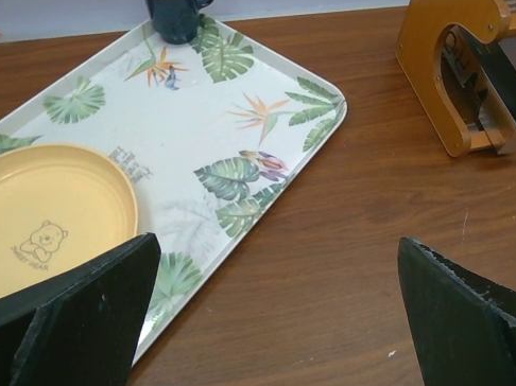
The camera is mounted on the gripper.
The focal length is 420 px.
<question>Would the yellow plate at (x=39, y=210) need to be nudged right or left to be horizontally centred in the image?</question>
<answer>right</answer>
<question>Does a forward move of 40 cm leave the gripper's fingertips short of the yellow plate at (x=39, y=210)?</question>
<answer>no</answer>
